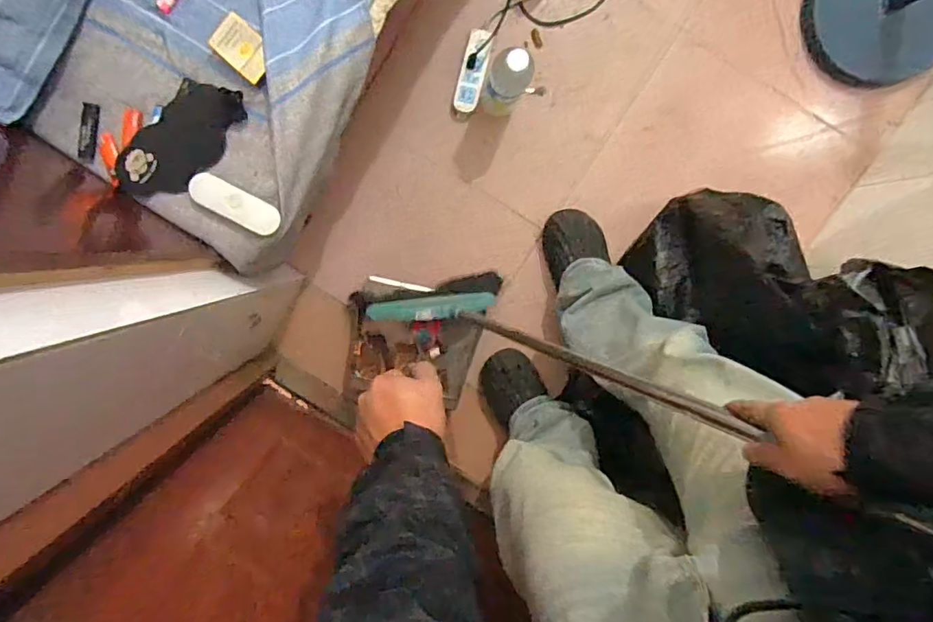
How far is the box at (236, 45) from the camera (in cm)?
74.6
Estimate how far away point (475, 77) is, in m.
1.111
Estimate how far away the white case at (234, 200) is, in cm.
76.9
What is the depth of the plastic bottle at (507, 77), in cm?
104.2
